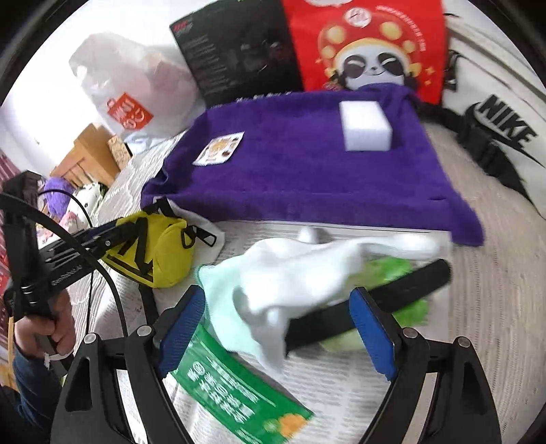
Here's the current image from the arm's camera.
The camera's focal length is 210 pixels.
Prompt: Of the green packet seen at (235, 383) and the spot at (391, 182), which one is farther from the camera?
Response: the spot at (391, 182)

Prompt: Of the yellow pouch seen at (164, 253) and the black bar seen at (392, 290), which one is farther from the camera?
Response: the yellow pouch

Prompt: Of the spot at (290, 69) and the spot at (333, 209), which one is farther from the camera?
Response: the spot at (290, 69)

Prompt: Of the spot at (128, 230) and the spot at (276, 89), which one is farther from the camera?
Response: the spot at (276, 89)

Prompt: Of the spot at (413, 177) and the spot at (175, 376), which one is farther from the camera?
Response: the spot at (413, 177)

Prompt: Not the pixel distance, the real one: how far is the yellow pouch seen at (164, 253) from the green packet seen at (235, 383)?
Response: approx. 11.9 cm

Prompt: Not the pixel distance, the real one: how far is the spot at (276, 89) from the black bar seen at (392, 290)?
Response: approx. 35.5 cm

